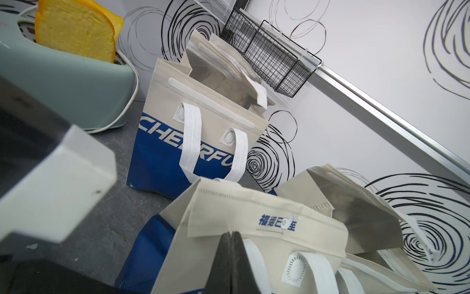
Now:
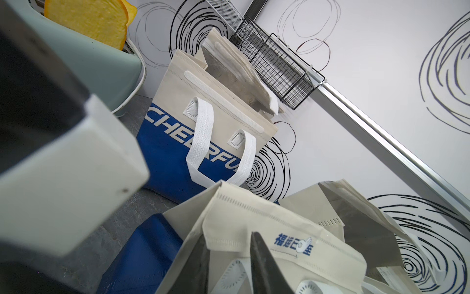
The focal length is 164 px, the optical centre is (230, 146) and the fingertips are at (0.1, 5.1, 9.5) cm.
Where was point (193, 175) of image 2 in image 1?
[188, 177]
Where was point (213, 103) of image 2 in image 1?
[200, 106]
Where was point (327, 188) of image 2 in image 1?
[316, 174]
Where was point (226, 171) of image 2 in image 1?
[222, 169]
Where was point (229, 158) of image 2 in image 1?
[225, 156]
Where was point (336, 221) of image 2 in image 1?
[326, 204]
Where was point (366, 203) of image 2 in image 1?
[356, 186]
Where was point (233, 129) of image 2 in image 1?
[223, 128]
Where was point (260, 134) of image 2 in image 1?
[251, 129]
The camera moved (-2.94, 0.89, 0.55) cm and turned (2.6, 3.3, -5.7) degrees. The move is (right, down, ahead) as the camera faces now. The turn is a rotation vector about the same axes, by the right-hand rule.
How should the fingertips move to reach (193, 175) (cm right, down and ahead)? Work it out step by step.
Match in image 1: (188, 177)
Lens distortion: small
Without the rotation = (188, 177) rotated by (-2.6, -3.3, 5.7) degrees = (174, 180)
Disparity in x = 174 - 193 = -19 px
Pixels from centre = 174 - 230 = -56 px
Depth = (focal length * move right - pixels from centre * move ahead) / disparity = (164 * (-2.94) - (-56) * 0.55) / (-19) = (-482.16 - (-30.8)) / (-19) = -451.36 / (-19) = 23.8 cm
Right of the camera ≈ -5.4 cm
Down from the camera ≈ 3.9 cm
Offset = (right, down, depth) - fingertips = (-5.4, 3.9, 23.8) - (0.1, 5.1, 9.5) = (-5.5, -1.2, 14.3) cm
Would closing now pinch that exact spot? no
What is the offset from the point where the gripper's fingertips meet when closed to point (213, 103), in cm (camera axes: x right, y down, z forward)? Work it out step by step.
Match in image 1: (200, 106)
Lens distortion: small
Without the rotation = (200, 106) rotated by (-2.6, -3.3, 5.7) degrees = (194, 110)
Disparity in x = 194 - 213 = -19 px
Pixels from centre = 194 - 230 = -36 px
Depth = (focal length * move right - pixels from centre * move ahead) / disparity = (164 * (-2.94) - (-36) * 0.55) / (-19) = (-482.16 - (-19.8)) / (-19) = -462.36 / (-19) = 24.3 cm
Right of the camera ≈ -2.5 cm
Down from the camera ≈ -5.9 cm
Offset = (right, down, depth) - fingertips = (-2.5, -5.9, 24.3) - (0.1, 5.1, 9.5) = (-2.6, -11.0, 14.8) cm
Would closing now pinch that exact spot? no
